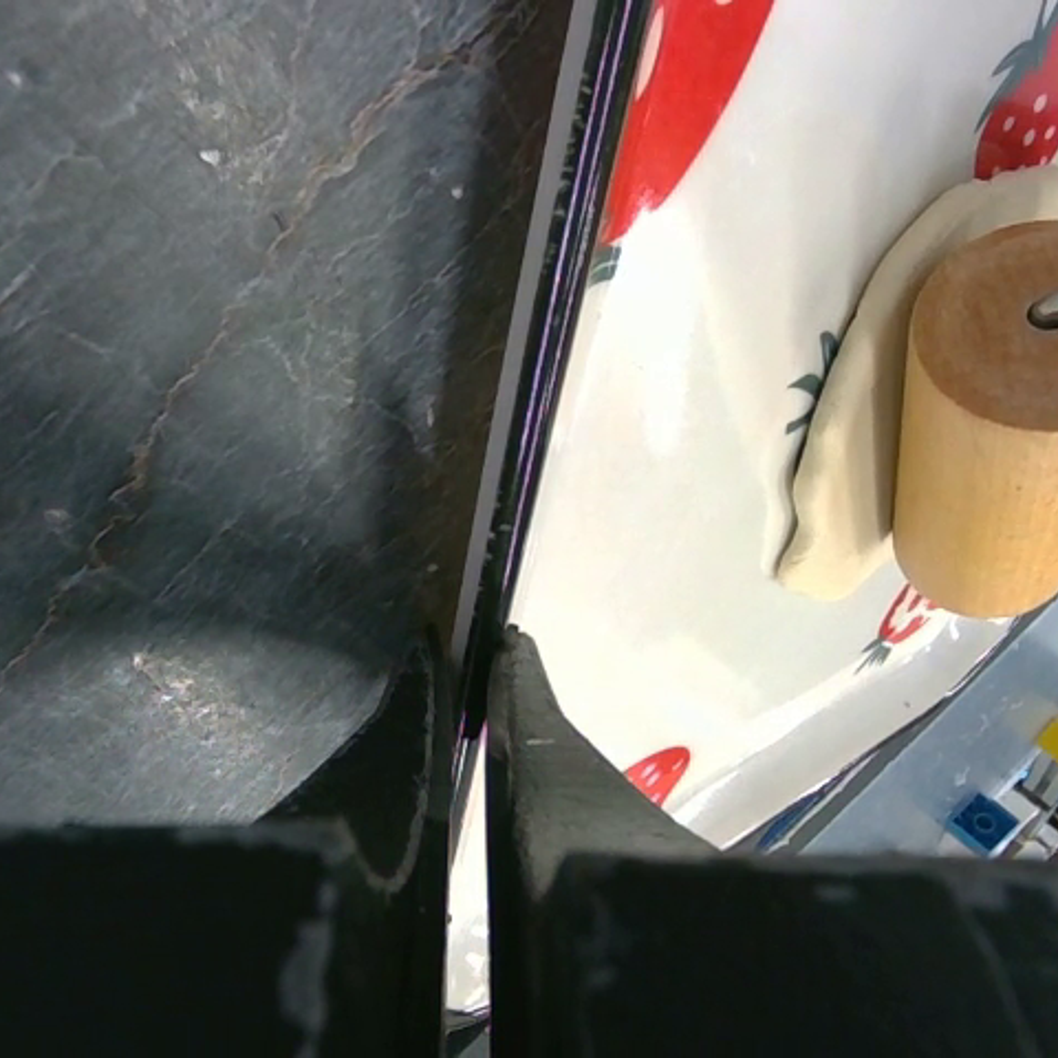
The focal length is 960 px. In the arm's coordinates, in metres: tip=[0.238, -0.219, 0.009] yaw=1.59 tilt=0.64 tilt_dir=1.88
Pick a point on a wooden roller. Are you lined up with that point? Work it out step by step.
Wooden roller: at (1037, 402)
Going straight down, the gripper lands at: (453, 630)
Gap right in the picture ~ 0.093 m
Gap up in the picture ~ 0.026 m
Picture right, in the arm's axes = (cos(yaw), sin(yaw)) = (cos(1.59), sin(1.59)) = (-0.019, 1.000)
Picture up, in the arm's axes = (-sin(yaw), cos(yaw)) = (-1.000, -0.019)
Move = gap right * picture right + gap up * picture up = 0.093 * (-0.019, 1.000) + 0.026 * (-1.000, -0.019) = (-0.028, 0.093) m
Target = tip + move = (0.238, -0.219) + (-0.028, 0.093) = (0.210, -0.126) m
Distance to move = sqrt((-0.028)**2 + 0.093**2) = 0.097 m
Lined up (within 0.02 m)? 0.097 >= 0.02, so no
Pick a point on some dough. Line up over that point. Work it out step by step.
Dough: at (836, 549)
Going straight down, the gripper lands at: (453, 630)
Gap right in the picture ~ 0.099 m
Gap up in the picture ~ -0.031 m (measured parallel to the ground, though from here the point appears above the landing spot)
Picture right, in the arm's axes = (cos(yaw), sin(yaw)) = (cos(1.59), sin(1.59)) = (-0.019, 1.000)
Picture up, in the arm's axes = (-sin(yaw), cos(yaw)) = (-1.000, -0.019)
Move = gap right * picture right + gap up * picture up = 0.099 * (-0.019, 1.000) + (-0.031) * (-1.000, -0.019) = (0.029, 0.100) m
Target = tip + move = (0.238, -0.219) + (0.029, 0.100) = (0.267, -0.119) m
Distance to move = sqrt(0.029**2 + 0.100**2) = 0.104 m
Lined up already (within 0.02 m)? 0.104 >= 0.02, so no
